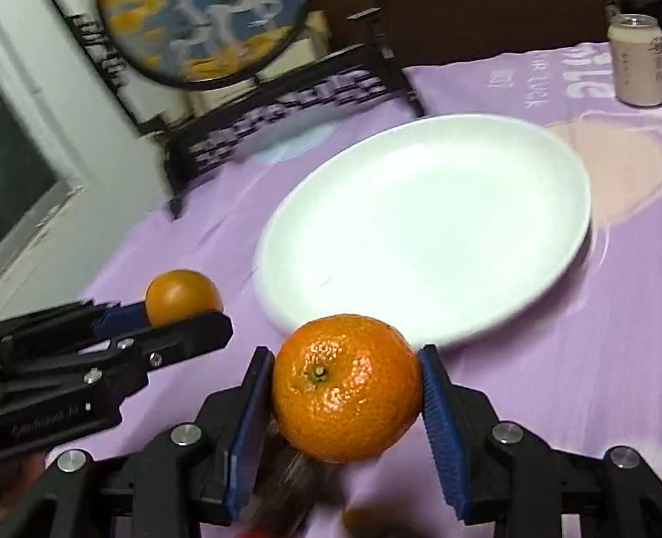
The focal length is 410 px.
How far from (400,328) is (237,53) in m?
0.431

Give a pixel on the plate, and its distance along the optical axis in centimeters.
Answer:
(421, 220), 31.6 centimeters

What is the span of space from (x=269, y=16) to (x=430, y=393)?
1.673 feet

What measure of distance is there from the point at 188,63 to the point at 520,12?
0.870 meters

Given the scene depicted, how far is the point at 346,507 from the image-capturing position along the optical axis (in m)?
0.186

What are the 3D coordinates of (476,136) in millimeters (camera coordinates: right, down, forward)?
(131, -119, 337)

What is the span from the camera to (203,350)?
16.7 cm

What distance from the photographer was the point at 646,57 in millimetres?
260

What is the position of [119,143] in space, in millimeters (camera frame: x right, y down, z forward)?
(-785, -452, 1300)

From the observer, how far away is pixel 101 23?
1.367ft

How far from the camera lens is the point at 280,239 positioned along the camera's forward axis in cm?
34.4

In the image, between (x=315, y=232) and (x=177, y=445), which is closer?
(x=177, y=445)

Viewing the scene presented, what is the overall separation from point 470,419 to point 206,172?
1.996 feet

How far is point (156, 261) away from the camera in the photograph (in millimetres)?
485

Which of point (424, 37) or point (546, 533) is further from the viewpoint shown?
point (424, 37)

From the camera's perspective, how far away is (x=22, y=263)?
1.065 meters

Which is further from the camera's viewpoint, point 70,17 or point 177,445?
point 70,17

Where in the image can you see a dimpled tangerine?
(348,398)

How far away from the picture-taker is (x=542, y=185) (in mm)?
273
